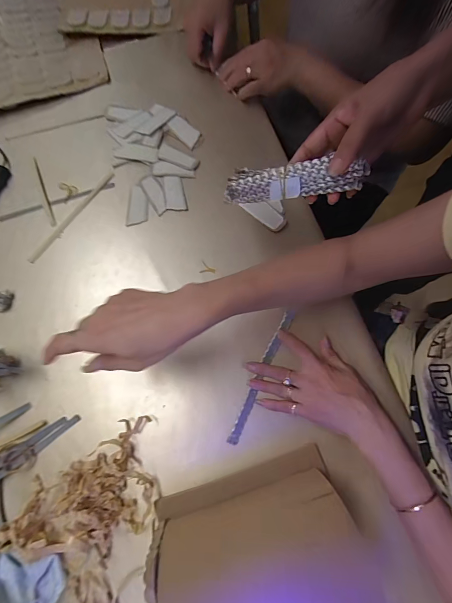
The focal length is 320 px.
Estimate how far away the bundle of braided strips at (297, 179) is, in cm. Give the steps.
Edges: (225, 187), (370, 169)
Actual size: about 16.6 cm
Size in pixels = sqrt((370 - 225)^2 + (187 - 169)^2) = 146 px
Distance from the camera = focal length * actual size / size in pixels = 320 * 16.6 / 146 = 36.4 cm
